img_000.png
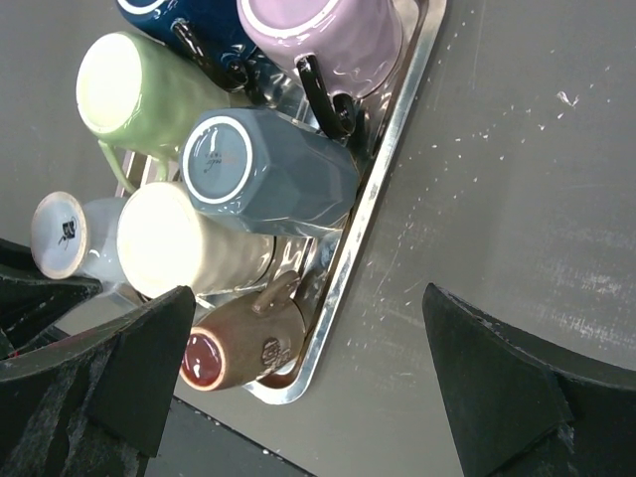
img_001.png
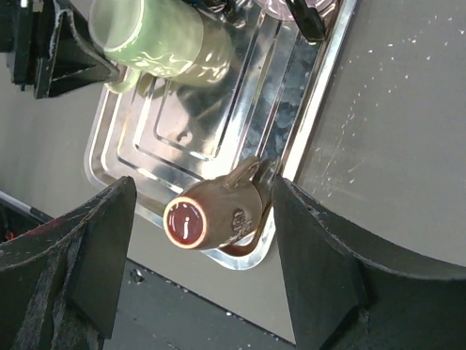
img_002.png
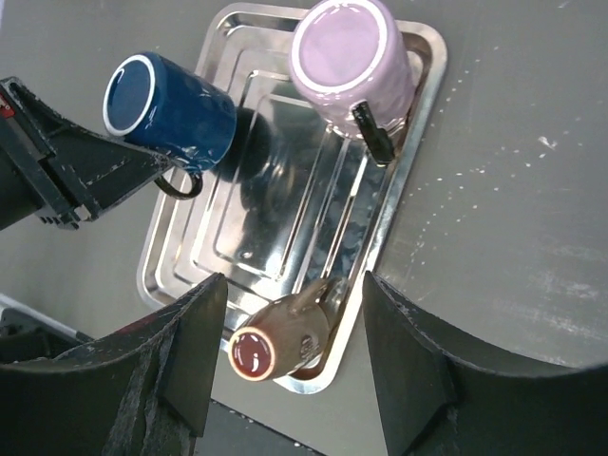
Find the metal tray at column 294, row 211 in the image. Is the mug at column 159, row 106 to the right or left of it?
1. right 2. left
2.
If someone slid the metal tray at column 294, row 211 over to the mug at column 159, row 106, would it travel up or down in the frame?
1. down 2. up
2.
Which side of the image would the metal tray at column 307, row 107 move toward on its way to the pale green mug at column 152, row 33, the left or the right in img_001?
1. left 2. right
1.
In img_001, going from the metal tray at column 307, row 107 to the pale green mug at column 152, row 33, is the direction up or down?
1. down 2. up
2.
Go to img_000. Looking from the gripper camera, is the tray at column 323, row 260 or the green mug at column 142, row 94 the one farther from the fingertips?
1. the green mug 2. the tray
1.
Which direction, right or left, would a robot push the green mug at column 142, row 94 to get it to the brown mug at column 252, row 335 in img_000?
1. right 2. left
1.
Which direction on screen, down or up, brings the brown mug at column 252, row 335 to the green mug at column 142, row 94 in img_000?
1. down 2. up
2.
